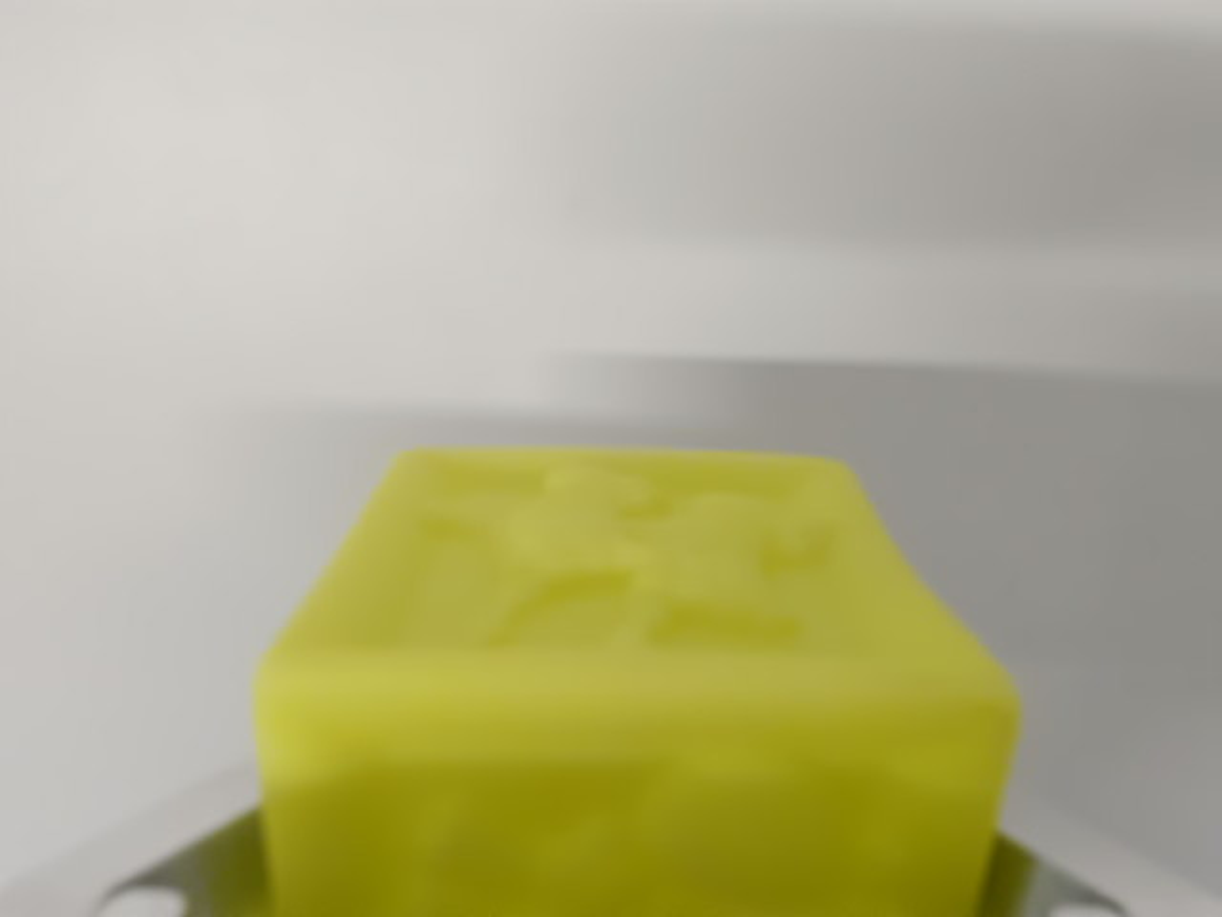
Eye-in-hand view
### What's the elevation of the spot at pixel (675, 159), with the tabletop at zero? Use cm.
Its height is 0.0 cm.

